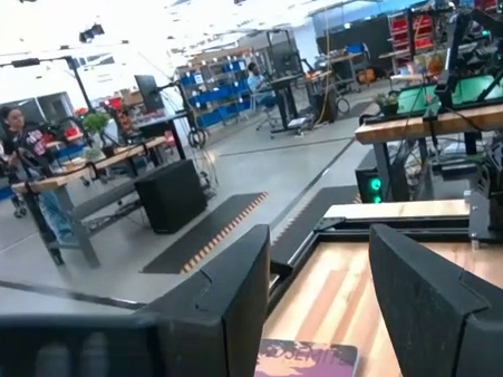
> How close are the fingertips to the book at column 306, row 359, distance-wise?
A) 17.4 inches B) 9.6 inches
A) 17.4 inches
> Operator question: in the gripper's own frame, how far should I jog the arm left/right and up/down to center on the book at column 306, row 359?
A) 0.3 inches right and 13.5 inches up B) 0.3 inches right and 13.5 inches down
B) 0.3 inches right and 13.5 inches down
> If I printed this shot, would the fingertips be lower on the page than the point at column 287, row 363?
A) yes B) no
B) no
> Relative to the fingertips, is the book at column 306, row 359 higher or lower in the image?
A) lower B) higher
A) lower
